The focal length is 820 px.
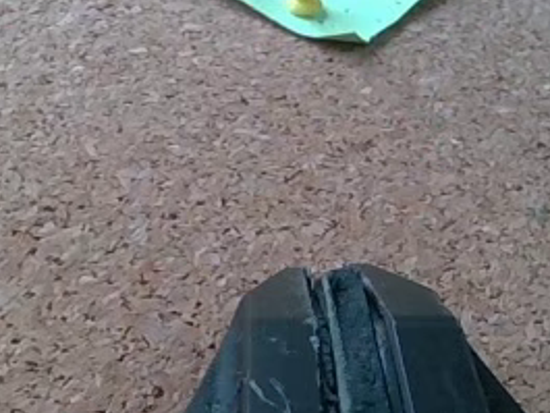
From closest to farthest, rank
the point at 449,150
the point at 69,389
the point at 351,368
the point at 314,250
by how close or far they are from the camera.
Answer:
the point at 351,368 < the point at 69,389 < the point at 314,250 < the point at 449,150

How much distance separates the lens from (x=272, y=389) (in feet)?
0.239

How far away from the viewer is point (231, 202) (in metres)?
0.129

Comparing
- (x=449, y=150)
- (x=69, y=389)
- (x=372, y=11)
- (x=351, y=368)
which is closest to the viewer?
(x=351, y=368)

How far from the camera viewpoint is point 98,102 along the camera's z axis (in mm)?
143

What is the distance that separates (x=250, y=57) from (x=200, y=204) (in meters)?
0.042

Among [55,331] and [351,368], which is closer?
[351,368]

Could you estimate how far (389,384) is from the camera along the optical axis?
7.2 cm

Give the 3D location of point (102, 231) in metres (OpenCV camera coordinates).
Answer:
(-0.026, 0.004, 0.122)

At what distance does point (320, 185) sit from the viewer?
0.134 m

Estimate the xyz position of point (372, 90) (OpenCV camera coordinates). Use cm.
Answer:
(1.9, -2.2, 15.5)

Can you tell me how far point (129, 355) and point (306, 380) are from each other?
0.040 m

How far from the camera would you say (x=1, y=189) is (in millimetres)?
125

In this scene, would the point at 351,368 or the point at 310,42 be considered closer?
the point at 351,368

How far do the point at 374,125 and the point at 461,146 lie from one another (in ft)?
0.052

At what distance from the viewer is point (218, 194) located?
13.0cm

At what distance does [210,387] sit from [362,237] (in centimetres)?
4.9

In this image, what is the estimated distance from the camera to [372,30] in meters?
0.169

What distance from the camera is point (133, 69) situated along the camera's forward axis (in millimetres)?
151

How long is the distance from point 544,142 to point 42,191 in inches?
3.52

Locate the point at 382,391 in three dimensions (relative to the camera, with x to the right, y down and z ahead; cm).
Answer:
(1.0, 1.6, 7.1)

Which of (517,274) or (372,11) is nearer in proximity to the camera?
(517,274)
